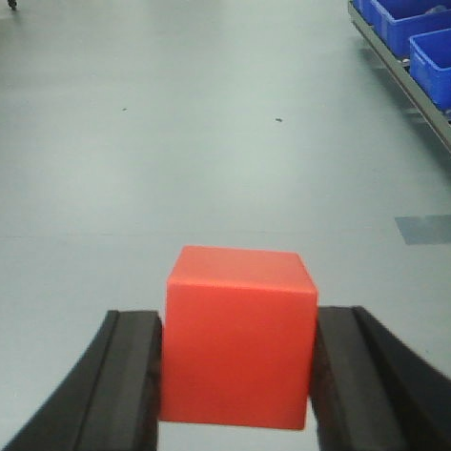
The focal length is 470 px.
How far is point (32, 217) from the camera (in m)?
1.763
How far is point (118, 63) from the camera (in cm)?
285.6
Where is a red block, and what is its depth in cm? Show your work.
Pixel: (239, 334)
Edges: (164, 332), (313, 342)
Apparent span = sqrt((313 - 164)^2 + (342 - 332)^2) = 149 px
True span: about 3.6 cm
Depth = focal length * true span / apparent span = 470 * 3.6 / 149 = 11.4 cm
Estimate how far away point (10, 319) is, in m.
1.331
